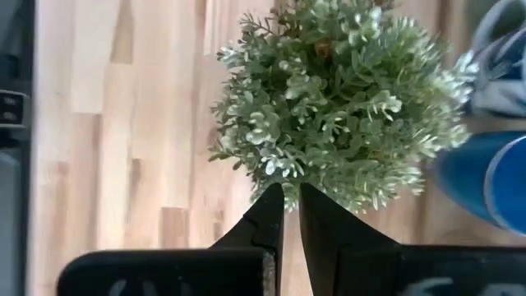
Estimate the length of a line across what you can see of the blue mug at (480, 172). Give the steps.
Physical size ≈ 7.6 cm
Edges: (480, 134), (480, 217)
Size in pixels = 217 - 134 = 83 px
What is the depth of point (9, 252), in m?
0.37
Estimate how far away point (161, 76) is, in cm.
35.6
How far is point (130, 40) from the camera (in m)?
0.35
